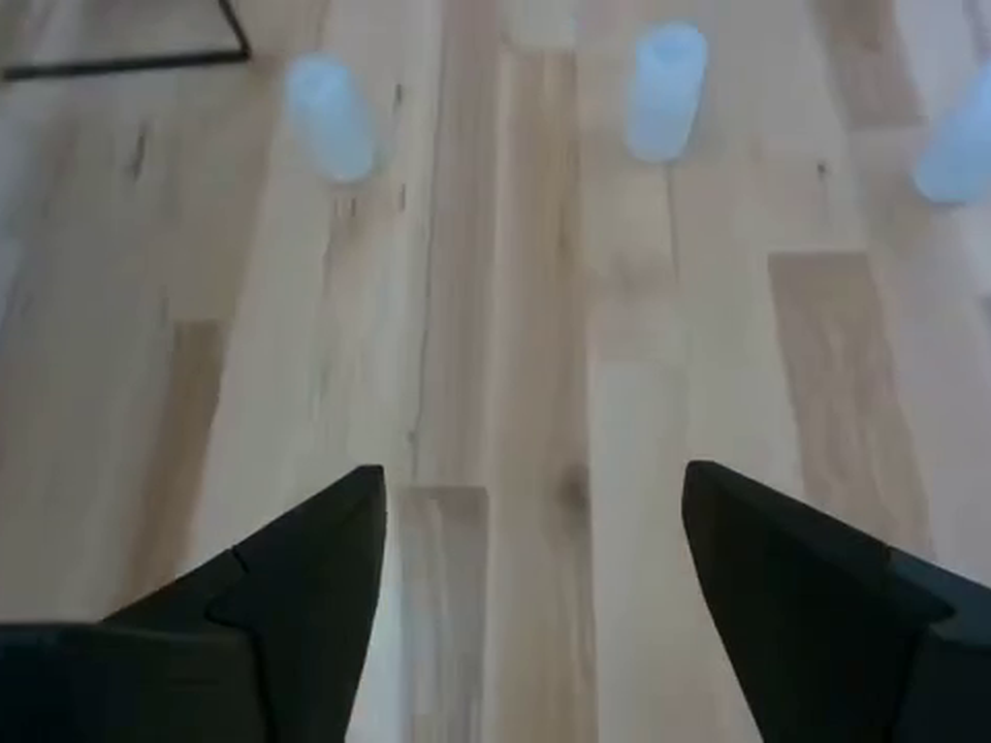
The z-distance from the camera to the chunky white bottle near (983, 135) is 28.6 centimetres.
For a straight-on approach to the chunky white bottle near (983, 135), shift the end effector 21.0 centimetres right and 5.7 centimetres up.
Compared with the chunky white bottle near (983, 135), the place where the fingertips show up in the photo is lower.
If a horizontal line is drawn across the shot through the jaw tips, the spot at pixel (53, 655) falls below it.
